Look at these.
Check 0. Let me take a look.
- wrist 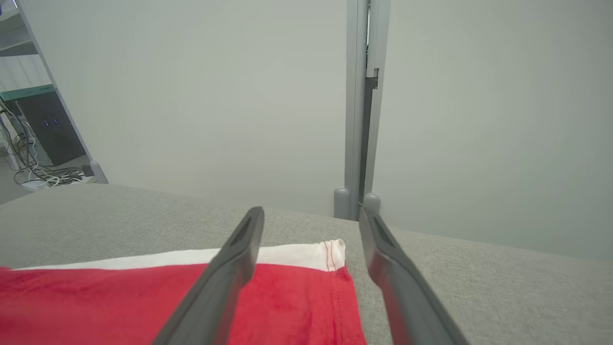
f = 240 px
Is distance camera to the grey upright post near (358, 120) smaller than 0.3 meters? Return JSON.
{"value": false}
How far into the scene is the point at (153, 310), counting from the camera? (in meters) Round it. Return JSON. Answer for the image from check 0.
{"value_m": 0.15}
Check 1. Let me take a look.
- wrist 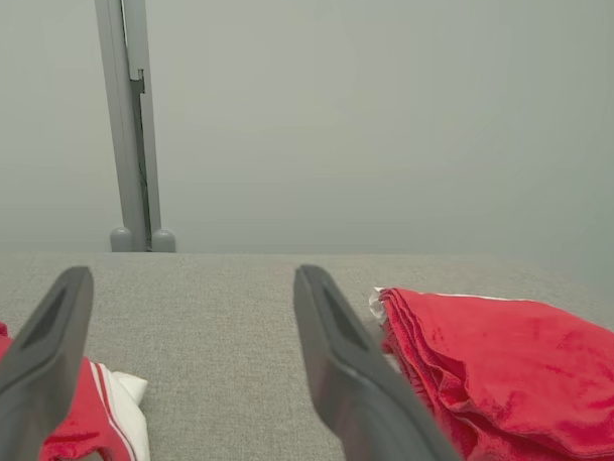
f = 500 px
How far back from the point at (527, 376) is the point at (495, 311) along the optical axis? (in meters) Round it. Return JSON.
{"value_m": 0.06}
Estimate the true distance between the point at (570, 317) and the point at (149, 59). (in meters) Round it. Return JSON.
{"value_m": 0.59}
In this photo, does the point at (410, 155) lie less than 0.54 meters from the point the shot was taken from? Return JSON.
{"value": false}
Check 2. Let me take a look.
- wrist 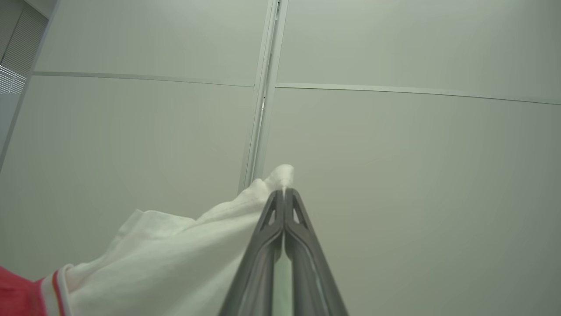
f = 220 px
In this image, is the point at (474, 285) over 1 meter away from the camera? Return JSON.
{"value": false}
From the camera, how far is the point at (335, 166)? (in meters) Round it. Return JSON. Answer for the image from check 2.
{"value_m": 0.67}
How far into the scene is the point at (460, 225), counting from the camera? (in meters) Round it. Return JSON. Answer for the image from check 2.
{"value_m": 0.60}
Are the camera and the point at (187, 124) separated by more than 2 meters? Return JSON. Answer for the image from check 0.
{"value": false}
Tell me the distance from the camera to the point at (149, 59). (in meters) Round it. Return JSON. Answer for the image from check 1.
{"value_m": 0.69}
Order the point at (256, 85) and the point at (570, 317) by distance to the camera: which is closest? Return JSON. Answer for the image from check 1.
{"value": "point at (570, 317)"}
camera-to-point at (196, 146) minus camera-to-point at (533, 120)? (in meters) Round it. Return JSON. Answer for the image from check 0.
{"value_m": 0.31}
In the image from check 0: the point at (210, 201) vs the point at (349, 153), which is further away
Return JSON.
{"value": "point at (349, 153)"}
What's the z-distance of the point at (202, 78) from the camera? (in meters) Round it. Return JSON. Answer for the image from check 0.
{"value_m": 0.57}
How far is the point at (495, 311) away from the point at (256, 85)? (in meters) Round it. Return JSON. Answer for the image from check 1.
{"value_m": 0.48}
